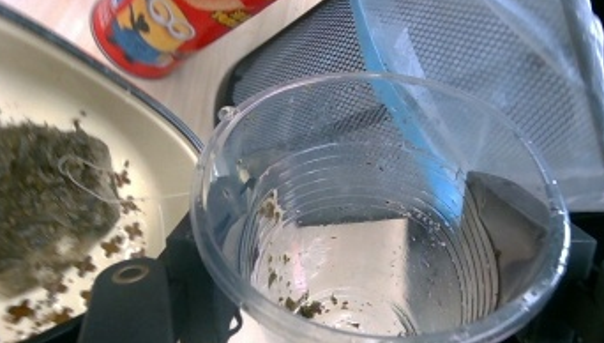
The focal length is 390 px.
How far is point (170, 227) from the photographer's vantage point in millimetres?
173

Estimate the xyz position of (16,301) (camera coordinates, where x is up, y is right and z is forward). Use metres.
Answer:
(-0.044, -0.096, 0.135)

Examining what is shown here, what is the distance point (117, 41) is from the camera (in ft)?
0.895

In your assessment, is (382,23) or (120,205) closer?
(120,205)

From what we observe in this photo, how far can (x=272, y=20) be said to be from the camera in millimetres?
442

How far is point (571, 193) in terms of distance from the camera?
19.3 centimetres

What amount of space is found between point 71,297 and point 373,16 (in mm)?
203

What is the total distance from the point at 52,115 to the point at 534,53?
0.211 metres

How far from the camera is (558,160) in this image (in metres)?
0.188

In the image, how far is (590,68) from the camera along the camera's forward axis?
0.165 metres

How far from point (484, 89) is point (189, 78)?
9.47 inches

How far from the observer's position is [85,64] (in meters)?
0.143

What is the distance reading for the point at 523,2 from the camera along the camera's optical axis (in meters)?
0.177

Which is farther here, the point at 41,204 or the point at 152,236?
the point at 152,236

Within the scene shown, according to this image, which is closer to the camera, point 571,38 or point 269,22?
point 571,38

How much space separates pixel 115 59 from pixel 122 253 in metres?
0.180

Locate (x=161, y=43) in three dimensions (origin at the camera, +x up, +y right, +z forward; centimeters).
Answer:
(8.6, -9.3, 26.2)

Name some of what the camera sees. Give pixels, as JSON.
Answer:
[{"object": "clear plastic cup", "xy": [377, 253]}]
